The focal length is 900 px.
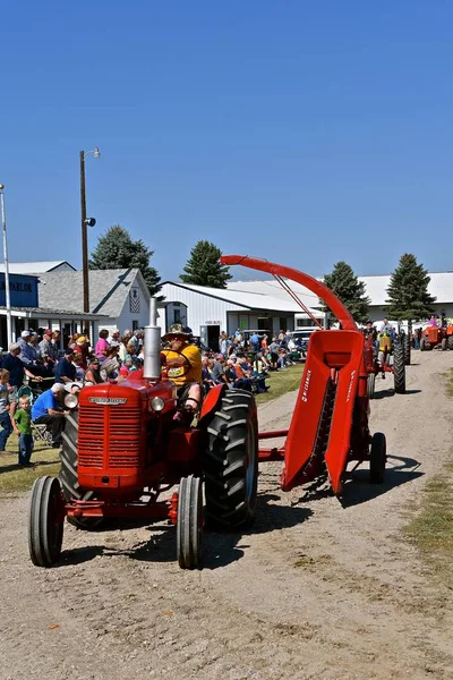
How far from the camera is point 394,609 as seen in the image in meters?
6.04

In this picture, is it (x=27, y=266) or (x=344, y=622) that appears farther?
(x=27, y=266)

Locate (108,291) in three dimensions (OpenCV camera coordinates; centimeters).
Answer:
(-613, -249, 4650)

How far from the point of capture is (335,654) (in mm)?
5180

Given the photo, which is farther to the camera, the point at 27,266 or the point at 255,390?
the point at 27,266

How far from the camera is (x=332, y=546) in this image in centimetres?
785

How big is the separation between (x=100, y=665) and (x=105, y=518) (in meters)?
3.49

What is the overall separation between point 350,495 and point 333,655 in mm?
5216

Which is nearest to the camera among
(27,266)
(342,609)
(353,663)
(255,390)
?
(353,663)

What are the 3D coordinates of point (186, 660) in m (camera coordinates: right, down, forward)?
(-0.23, 1.83, 5.13)

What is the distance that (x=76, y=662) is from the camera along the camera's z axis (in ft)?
16.8

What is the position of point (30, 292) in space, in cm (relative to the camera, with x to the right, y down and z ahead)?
(-730, -175, 3334)

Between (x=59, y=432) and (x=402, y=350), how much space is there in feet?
38.2

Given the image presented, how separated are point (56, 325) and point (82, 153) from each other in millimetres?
7008

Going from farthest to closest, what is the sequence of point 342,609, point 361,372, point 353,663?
1. point 361,372
2. point 342,609
3. point 353,663

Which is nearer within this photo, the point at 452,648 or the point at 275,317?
the point at 452,648

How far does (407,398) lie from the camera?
2236 cm

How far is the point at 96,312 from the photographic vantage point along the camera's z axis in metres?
44.0

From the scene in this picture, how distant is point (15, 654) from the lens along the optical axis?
5281mm

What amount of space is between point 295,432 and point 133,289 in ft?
123

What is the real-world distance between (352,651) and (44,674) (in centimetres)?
176

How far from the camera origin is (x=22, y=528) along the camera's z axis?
876 cm

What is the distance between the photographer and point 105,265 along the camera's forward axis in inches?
2736
